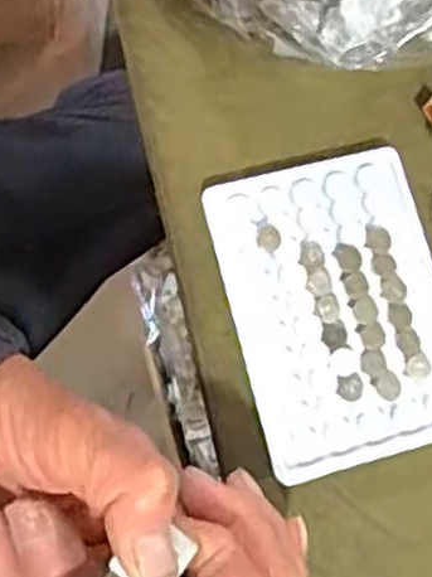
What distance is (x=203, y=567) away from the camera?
288 mm

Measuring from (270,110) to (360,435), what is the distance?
15.4cm

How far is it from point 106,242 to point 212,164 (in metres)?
0.216

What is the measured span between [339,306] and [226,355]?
54mm

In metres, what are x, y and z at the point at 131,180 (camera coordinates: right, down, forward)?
(-0.057, -0.073, 0.588)

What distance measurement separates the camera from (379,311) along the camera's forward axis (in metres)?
0.394

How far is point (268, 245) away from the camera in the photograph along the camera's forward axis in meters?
0.389

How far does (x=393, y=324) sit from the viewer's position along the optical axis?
1.292ft

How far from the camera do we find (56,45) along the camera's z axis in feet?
3.851

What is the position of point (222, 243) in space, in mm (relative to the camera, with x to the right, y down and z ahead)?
(3, -20, 389)

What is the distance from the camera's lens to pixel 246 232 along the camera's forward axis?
391 mm

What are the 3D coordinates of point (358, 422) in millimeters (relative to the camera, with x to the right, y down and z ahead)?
(61, 57, 392)

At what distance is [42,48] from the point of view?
1154 millimetres

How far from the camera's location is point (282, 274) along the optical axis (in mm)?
390

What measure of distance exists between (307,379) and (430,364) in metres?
0.055

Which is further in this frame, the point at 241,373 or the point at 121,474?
the point at 241,373

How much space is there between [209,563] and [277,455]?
10.1cm

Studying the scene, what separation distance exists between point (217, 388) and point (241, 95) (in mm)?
138

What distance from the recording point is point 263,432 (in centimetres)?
38.7

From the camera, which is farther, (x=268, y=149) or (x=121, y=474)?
(x=268, y=149)
